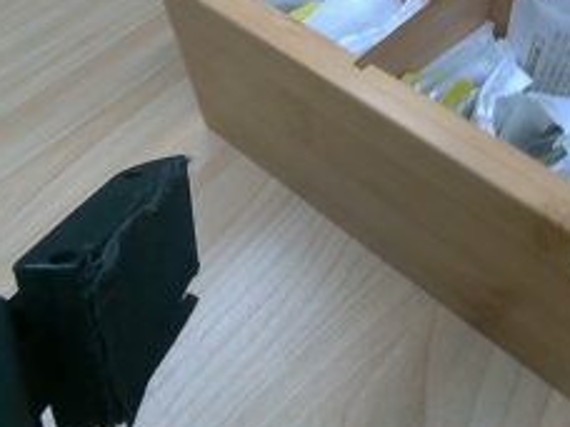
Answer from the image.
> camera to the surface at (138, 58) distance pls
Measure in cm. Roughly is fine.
Somewhere near 27cm.
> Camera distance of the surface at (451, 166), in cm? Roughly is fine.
The depth is 13cm.
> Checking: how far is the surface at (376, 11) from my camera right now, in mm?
Somewhere near 199mm.
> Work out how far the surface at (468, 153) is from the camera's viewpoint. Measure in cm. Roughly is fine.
It's 12cm away.
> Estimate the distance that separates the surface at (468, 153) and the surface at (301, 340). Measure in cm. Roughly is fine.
About 9cm.
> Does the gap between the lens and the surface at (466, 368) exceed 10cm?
yep
